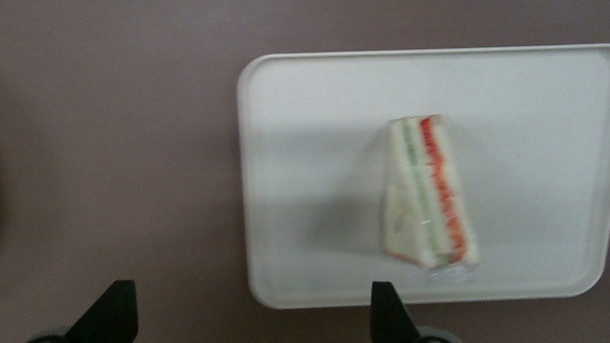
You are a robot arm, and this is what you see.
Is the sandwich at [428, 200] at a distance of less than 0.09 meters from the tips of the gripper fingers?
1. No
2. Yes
1

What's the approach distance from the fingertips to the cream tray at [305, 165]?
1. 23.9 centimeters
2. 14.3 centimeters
1

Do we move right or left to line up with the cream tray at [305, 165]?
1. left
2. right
2

